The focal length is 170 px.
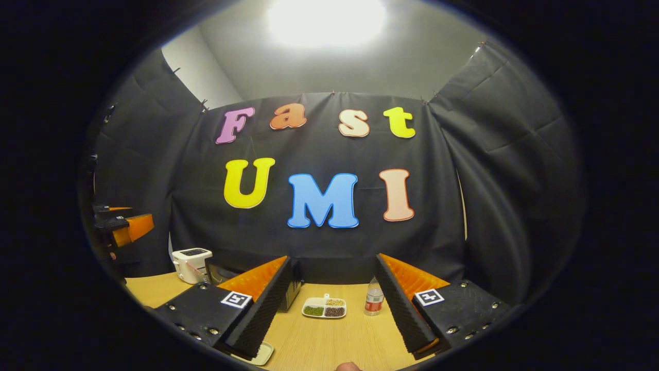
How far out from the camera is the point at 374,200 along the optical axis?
0.882 metres

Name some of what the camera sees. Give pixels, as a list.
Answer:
- oven (294, 284)
- white toaster (191, 264)
- water bottle (374, 303)

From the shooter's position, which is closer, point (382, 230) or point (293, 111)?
point (382, 230)

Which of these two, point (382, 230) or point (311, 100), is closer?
point (382, 230)

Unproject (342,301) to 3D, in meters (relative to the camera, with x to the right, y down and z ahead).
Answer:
(0.047, 0.528, 0.536)

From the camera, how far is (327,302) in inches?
20.61

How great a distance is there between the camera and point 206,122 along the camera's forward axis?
3.567 feet

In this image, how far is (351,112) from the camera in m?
1.082

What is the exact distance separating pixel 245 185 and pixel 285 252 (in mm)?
522

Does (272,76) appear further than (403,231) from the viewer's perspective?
Yes

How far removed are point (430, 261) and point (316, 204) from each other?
0.768m

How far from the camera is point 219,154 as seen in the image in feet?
3.284

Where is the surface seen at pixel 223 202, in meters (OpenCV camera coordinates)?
(-0.682, 0.096, 0.885)

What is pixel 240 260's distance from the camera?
801mm

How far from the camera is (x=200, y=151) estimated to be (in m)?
1.001

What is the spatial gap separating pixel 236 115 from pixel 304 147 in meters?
0.793

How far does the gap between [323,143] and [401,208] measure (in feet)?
2.120

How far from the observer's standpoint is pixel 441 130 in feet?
3.004
